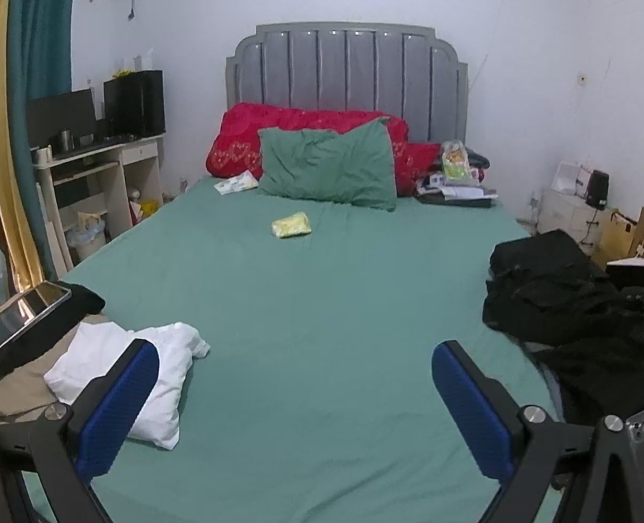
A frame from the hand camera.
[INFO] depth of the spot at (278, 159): 1.39 meters
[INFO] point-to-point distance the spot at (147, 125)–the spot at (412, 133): 1.60 meters
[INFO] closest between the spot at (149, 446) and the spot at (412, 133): the spot at (149, 446)
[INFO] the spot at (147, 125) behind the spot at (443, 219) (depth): 0.53 meters
